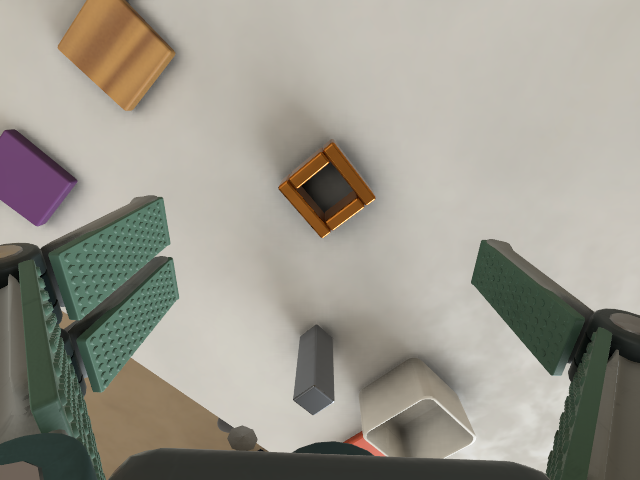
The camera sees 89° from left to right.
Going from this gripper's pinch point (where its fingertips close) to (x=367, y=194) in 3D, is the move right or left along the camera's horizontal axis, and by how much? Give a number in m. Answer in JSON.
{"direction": "right", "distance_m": 0.033}

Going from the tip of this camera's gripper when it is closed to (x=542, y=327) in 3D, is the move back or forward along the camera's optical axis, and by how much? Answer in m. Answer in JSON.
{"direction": "back", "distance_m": 0.052}

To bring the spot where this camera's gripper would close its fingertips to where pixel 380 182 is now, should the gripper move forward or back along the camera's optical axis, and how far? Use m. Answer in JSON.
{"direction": "forward", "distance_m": 0.082}

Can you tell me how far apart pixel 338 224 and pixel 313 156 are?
5.3cm

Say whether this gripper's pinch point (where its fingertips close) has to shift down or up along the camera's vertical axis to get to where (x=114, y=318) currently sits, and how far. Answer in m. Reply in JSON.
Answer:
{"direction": "down", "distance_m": 0.023}

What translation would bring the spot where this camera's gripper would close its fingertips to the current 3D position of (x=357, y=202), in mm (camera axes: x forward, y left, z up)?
(62, -26, 36)

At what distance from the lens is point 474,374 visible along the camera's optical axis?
1.097 ft

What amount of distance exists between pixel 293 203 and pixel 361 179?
0.052 meters

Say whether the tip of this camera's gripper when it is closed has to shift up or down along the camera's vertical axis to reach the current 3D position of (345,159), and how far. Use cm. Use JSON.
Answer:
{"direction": "up", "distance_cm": 6.5}

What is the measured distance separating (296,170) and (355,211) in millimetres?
53

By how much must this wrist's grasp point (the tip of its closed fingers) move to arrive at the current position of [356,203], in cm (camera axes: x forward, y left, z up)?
(6.2, -2.5, 3.5)

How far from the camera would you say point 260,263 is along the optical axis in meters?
0.288

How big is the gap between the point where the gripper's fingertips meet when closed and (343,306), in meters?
0.141

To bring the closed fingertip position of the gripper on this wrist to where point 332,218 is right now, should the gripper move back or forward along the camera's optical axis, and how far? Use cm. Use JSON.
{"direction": "forward", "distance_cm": 6.7}

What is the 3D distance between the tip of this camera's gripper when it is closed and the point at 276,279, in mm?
128

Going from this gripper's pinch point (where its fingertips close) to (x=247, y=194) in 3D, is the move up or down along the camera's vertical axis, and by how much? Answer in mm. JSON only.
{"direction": "up", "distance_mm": 46}

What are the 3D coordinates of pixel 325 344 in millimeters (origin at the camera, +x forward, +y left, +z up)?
(297, -5, -96)

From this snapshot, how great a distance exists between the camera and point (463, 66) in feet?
0.739

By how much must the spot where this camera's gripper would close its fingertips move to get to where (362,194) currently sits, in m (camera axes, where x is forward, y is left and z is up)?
(0.060, -0.029, 0.042)

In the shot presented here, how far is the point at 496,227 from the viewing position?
0.889 feet
